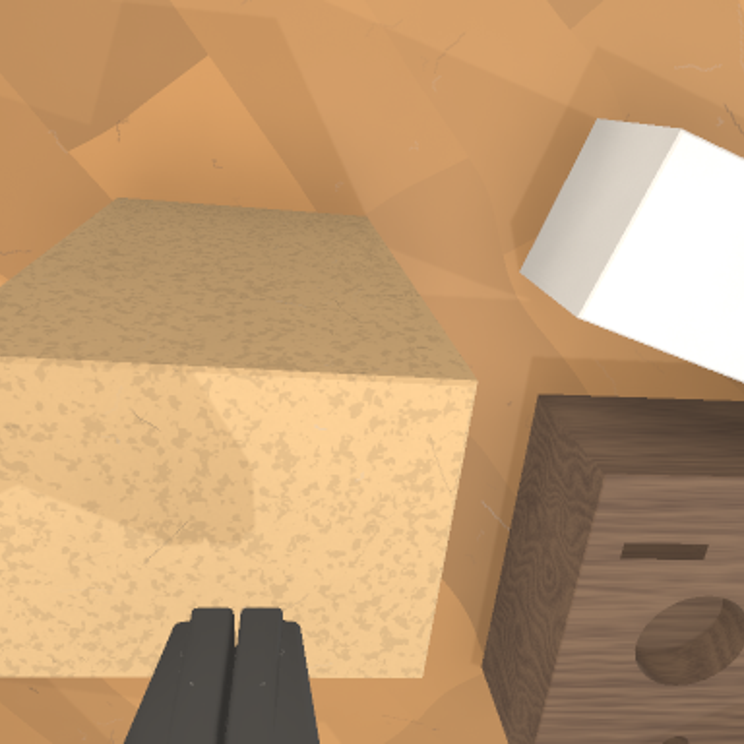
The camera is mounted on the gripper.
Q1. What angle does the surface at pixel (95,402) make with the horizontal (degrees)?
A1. 0

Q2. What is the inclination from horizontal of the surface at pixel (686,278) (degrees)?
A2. 0

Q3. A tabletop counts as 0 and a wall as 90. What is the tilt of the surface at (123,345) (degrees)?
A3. 90

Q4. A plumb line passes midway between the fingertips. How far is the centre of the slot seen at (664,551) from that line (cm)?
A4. 15.9

